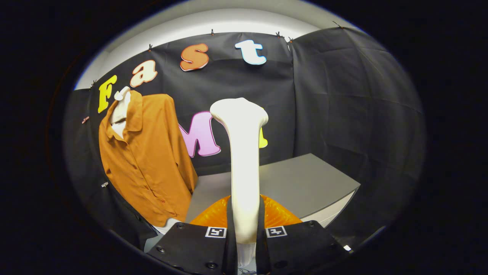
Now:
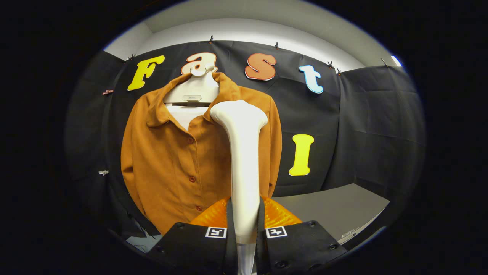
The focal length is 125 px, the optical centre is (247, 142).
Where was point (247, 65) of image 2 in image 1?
[181, 60]
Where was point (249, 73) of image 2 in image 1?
[184, 66]
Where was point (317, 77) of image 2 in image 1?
[258, 49]
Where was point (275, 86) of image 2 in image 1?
[212, 70]
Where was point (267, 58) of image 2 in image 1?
[198, 47]
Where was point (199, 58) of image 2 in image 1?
[142, 68]
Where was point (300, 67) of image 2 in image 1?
[236, 44]
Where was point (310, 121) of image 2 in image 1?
[258, 92]
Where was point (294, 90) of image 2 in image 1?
[232, 68]
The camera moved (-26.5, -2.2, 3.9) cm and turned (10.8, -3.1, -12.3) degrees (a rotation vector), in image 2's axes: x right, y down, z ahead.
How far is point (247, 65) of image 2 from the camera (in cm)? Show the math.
In image 1: (181, 60)
Lens distortion: too large to triangulate
Estimated depth ≈ 64.3 cm
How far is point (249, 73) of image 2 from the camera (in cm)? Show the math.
In image 1: (184, 66)
Lens distortion: too large to triangulate
Estimated depth ≈ 65.1 cm
